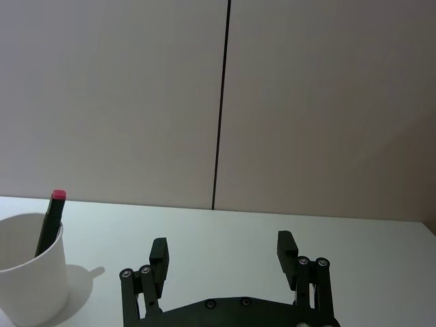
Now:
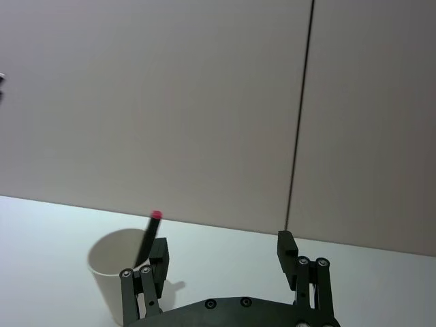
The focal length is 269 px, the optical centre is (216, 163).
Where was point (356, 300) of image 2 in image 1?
hidden
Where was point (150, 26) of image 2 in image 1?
out of view
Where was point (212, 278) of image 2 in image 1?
hidden
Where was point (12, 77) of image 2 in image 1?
out of view
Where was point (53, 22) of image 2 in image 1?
out of view
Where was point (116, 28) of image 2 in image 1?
out of view
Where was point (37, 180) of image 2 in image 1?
out of view
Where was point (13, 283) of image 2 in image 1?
out of view
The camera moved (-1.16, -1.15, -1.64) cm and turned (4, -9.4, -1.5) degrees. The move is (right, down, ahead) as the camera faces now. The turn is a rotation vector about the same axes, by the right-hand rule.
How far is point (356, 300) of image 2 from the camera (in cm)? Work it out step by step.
Same point in image 1: hidden, so can't triangulate
Estimated depth: about 39.8 cm
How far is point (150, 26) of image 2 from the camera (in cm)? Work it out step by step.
Same point in image 1: out of view, so can't triangulate
Estimated depth: about 45.0 cm
